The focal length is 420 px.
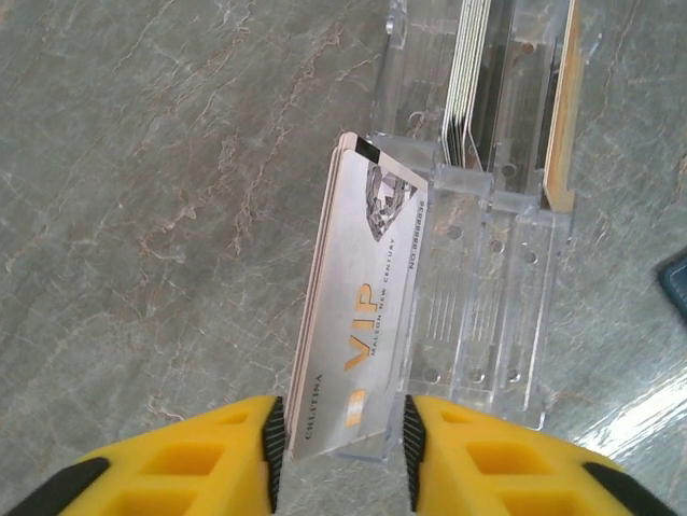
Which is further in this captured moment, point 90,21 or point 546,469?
point 90,21

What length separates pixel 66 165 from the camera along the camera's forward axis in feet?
0.783

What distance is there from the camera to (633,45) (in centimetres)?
22.7

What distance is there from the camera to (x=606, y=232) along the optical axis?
223 millimetres

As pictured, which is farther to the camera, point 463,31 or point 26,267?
point 26,267

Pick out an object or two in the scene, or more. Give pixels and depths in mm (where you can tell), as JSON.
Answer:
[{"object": "silver card", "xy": [366, 311], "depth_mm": 133}, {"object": "acrylic stand", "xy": [484, 323]}]

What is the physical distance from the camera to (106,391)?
23.0 centimetres

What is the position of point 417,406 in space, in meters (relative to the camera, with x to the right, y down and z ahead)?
(0.015, 0.030, 0.087)

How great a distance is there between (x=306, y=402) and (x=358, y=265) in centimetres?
4.1

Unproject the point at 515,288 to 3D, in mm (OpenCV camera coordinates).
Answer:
(90, 16, 223)

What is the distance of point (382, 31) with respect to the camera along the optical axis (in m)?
0.234

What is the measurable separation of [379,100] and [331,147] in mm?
37

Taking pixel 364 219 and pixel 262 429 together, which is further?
pixel 364 219

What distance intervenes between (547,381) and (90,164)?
27.7cm

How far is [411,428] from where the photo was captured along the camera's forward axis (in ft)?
0.295

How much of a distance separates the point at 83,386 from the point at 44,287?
6.0 cm

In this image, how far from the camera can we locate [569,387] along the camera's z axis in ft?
0.719

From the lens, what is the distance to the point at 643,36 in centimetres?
22.7
